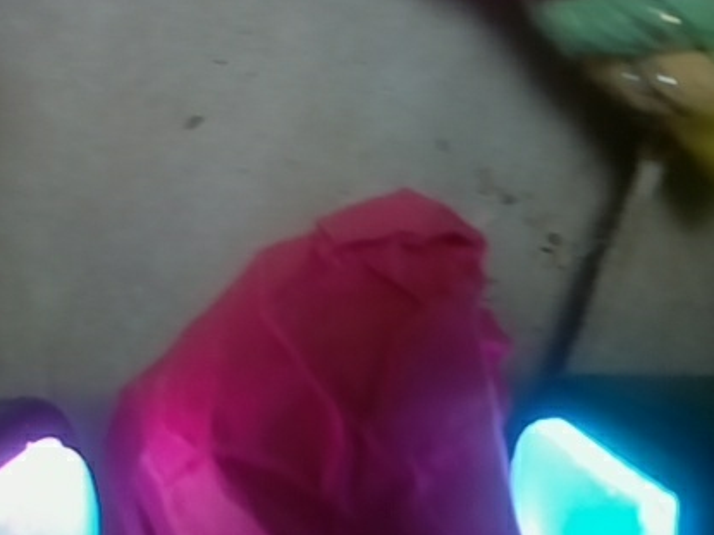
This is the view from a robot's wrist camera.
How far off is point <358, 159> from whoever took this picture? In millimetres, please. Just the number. 82
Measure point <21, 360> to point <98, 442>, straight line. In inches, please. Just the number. 0.7
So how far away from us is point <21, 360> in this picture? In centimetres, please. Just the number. 8.0
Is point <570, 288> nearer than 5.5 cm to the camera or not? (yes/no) no
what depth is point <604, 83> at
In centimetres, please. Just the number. 7.0
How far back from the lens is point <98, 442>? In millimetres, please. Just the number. 84
